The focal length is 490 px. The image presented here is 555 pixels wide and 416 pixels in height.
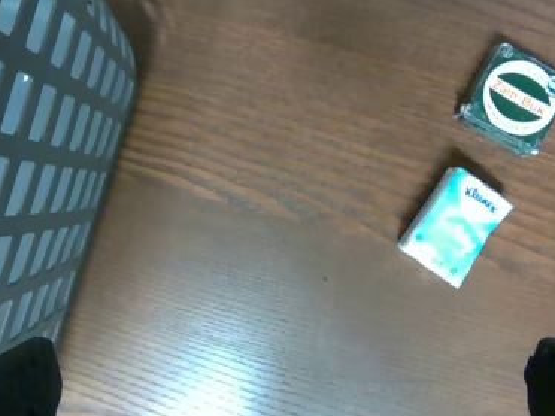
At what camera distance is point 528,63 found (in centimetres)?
35.2

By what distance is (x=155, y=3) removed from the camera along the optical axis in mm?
389

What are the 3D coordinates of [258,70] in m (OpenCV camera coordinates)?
(-0.015, -0.110, 0.384)

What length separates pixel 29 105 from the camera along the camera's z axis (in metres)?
0.22

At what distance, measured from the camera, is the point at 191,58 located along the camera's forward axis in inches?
15.23

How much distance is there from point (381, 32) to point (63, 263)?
0.29 m

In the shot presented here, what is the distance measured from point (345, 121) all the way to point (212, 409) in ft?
0.81

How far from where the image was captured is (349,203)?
380mm

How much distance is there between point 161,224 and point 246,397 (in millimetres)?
151

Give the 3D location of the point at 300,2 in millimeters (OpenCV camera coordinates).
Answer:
(19, -165, 384)

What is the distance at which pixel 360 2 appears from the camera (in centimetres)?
38.2

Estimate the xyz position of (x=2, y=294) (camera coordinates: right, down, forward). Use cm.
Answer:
(-13.9, 4.4, 24.8)

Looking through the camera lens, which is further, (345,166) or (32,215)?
(345,166)

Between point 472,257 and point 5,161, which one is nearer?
point 5,161

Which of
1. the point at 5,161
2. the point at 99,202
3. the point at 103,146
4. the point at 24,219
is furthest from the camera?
the point at 99,202

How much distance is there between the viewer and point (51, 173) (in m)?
0.27

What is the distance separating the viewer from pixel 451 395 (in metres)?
0.37

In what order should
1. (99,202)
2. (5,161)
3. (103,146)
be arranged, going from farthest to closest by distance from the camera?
(99,202) → (103,146) → (5,161)

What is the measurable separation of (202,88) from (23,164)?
7.15 inches

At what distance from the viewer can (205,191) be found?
385 mm

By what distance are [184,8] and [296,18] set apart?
91mm

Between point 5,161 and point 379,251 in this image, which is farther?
point 379,251

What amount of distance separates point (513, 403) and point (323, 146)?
0.25 meters
